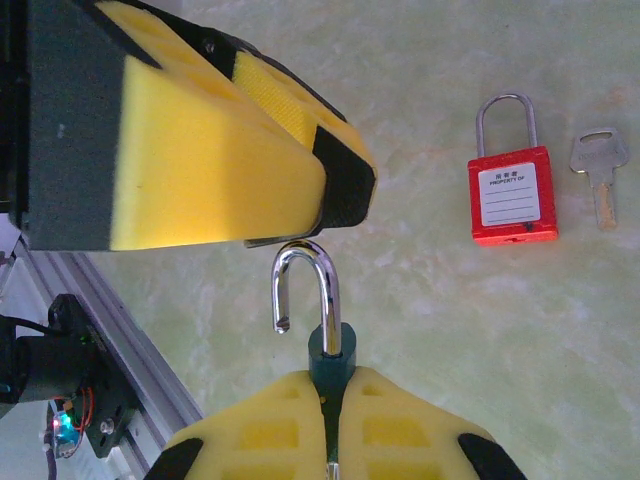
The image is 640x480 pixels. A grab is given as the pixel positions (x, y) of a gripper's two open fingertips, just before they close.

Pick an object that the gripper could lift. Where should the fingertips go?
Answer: [[456, 212], [578, 193]]

